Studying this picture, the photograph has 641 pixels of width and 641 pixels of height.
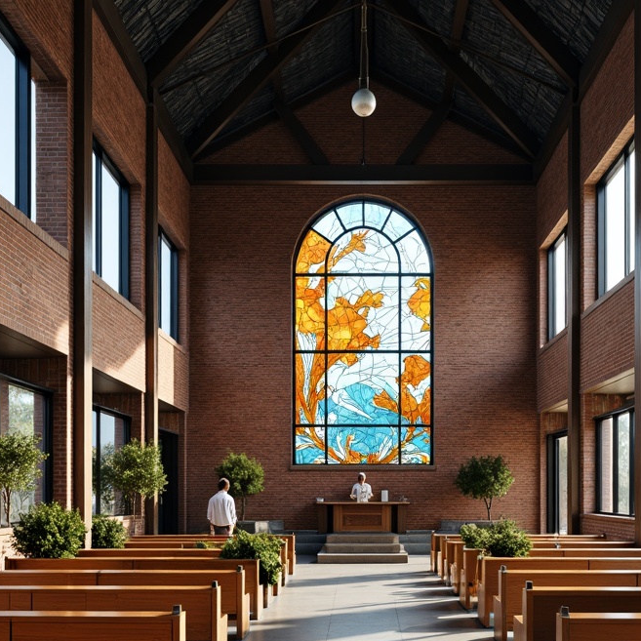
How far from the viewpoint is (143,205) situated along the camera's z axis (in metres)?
15.9

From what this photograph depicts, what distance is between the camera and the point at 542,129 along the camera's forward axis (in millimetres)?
18433

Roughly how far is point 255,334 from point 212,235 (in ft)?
6.98

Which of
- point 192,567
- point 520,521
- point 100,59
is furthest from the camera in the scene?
point 520,521

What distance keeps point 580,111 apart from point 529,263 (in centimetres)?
528

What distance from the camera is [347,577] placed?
46.7 feet

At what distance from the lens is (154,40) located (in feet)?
49.5

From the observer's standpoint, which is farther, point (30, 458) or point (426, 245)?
point (426, 245)

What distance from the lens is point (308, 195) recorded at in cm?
2050

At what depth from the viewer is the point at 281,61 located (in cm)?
1734

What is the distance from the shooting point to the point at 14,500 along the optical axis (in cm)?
1093

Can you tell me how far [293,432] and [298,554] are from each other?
2.47 m

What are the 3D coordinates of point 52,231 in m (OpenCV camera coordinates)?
(-2.96, -0.97, 11.45)

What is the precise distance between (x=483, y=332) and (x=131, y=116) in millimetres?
8564

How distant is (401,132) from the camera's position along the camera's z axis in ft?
67.1

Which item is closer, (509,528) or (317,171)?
(509,528)

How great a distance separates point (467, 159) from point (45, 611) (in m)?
15.8

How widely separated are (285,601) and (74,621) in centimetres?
614

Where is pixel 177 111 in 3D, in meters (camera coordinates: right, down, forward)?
(-2.42, -3.53, 17.58)

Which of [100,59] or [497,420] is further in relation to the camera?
[497,420]

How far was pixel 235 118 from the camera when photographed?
19.9m

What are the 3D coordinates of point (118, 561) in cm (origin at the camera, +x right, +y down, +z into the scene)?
(-180, 215, 904)

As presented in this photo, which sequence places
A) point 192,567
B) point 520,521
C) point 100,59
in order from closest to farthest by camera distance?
1. point 192,567
2. point 100,59
3. point 520,521
